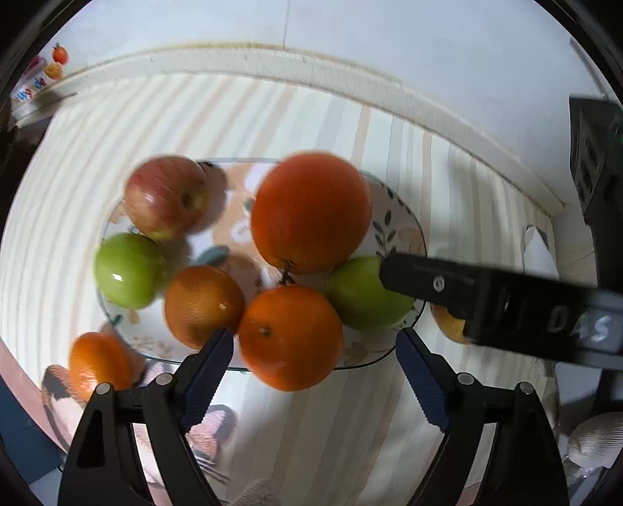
**In terms of distance from the camera, does point (x=399, y=259) exceed point (x=440, y=334)? (Y/N)**
N

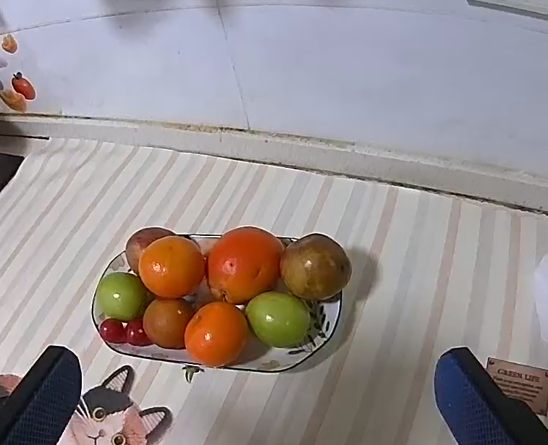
**In terms of distance from the camera, does point (x=378, y=380) exceed point (x=66, y=258)? (Y/N)**
N

